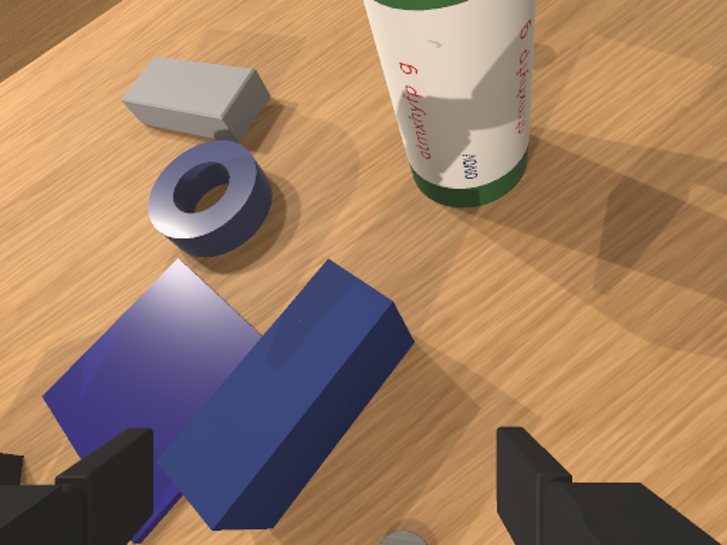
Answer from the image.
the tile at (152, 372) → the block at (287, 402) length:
96 mm
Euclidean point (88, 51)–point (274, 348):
340 mm
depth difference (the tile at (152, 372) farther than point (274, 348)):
54 mm
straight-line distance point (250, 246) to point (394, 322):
104 mm
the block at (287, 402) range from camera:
154 mm
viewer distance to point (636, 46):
235 mm
